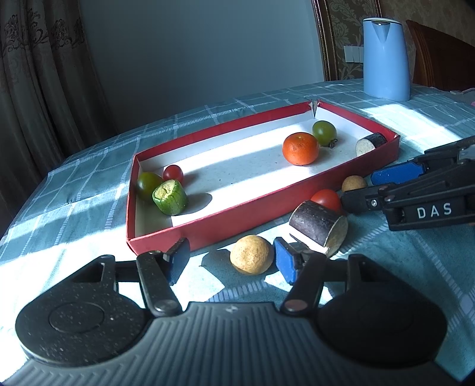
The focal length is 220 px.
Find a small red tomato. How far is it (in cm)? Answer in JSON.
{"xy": [172, 172], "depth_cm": 25.6}
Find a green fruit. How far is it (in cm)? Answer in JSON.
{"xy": [170, 199], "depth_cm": 20.6}
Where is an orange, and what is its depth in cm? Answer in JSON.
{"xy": [300, 148], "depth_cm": 24.0}
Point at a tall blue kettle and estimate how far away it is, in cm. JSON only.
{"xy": [386, 78], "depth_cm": 41.9}
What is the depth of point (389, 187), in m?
0.120
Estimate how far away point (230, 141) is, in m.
0.336
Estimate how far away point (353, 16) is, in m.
0.724
